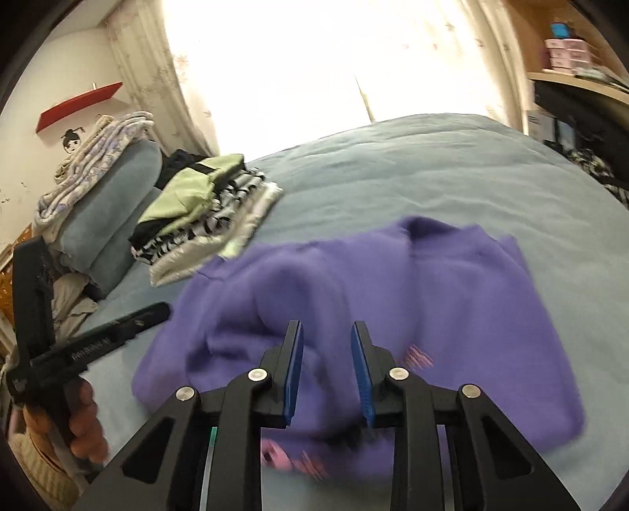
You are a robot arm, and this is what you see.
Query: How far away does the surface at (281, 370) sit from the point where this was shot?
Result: 8.4 centimeters.
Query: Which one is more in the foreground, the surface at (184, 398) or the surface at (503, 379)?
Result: The surface at (184, 398).
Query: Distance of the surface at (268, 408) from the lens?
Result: 6.5 centimeters.
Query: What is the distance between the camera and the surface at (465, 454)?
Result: 4.3 centimeters.
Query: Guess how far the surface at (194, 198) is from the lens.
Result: 46.1 centimeters.
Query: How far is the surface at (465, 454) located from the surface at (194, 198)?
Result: 56.3 centimeters.
